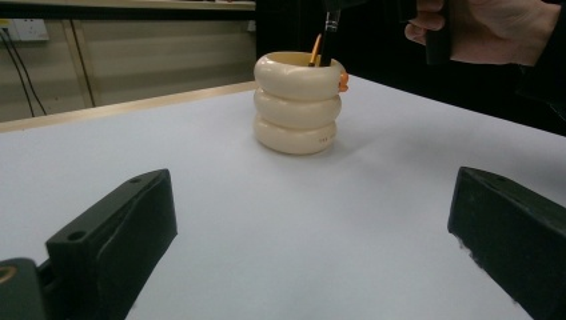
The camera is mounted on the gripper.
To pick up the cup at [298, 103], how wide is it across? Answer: 9.5 centimetres
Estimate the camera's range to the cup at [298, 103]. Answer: 30.2 centimetres
